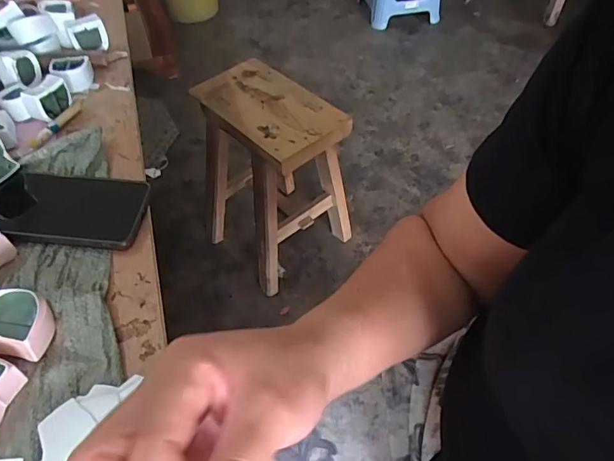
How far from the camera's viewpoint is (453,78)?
5.894ft

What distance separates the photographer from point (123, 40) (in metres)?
0.649

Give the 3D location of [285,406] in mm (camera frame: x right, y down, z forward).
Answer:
(-9, 71, 190)

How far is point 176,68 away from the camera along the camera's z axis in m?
1.794

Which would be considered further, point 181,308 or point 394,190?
point 394,190

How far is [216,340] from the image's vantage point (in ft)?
0.666

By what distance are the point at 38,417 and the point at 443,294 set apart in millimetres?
297

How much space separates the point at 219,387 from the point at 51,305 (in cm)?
23.9

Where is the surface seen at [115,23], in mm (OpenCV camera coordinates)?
(-290, -313, 695)

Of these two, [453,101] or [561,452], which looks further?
[453,101]

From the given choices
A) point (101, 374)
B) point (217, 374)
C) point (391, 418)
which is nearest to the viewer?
point (217, 374)

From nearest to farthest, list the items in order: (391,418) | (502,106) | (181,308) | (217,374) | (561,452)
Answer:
(217,374)
(561,452)
(391,418)
(181,308)
(502,106)

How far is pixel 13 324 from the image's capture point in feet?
1.109

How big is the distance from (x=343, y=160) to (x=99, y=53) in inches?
39.36

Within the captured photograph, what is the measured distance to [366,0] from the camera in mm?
2060

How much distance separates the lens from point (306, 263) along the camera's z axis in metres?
1.248

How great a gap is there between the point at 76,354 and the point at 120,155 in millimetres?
229

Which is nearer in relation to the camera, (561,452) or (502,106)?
(561,452)

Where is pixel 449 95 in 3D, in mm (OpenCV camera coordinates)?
(513, -487, 1709)

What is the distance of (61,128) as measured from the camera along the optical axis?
0.517m

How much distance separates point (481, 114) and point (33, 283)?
1.544 m

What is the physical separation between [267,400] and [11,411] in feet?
0.780

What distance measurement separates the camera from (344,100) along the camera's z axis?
65.75 inches
